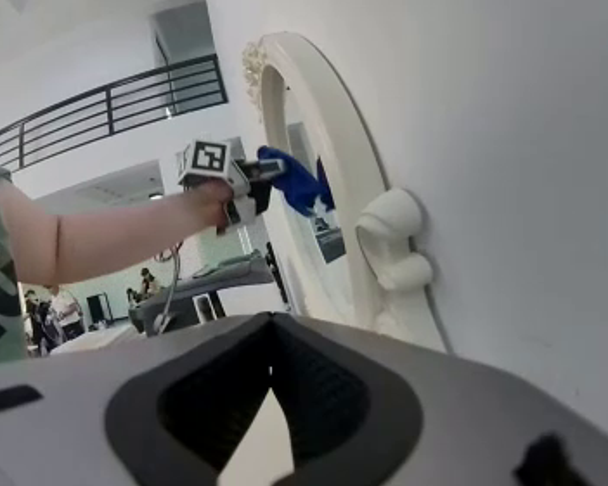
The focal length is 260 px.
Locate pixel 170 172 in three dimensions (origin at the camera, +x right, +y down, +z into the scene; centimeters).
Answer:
(-143.2, -72.9, 250.9)

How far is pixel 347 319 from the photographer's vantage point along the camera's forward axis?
1.911ft

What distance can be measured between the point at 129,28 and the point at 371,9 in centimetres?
442.7

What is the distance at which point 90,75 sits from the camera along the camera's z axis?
2.386 meters

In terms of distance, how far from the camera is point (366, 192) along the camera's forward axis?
27.7cm

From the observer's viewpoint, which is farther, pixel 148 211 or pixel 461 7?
pixel 148 211

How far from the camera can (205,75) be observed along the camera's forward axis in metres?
2.701

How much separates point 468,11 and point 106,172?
3.292 metres

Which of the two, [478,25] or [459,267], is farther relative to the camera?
[459,267]

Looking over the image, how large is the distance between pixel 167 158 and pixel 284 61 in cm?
271.8

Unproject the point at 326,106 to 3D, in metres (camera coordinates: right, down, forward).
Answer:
(0.029, -0.154, 0.273)

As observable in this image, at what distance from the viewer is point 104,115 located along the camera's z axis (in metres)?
2.427

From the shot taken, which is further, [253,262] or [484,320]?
[253,262]

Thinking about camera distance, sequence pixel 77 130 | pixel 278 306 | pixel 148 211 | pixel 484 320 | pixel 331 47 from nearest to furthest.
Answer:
pixel 484 320 → pixel 331 47 → pixel 148 211 → pixel 278 306 → pixel 77 130

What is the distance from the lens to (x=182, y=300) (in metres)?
1.066

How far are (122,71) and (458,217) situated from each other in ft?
13.449

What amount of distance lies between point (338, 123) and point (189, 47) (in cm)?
423.5

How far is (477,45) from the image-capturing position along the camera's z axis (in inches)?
4.56

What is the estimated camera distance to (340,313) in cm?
61.2

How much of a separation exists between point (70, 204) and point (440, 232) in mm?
4155

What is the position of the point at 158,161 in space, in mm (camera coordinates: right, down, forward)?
(-1595, -852, 2496)

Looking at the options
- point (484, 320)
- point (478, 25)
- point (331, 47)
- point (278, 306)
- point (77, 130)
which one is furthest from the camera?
point (77, 130)

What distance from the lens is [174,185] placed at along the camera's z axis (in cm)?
251.9
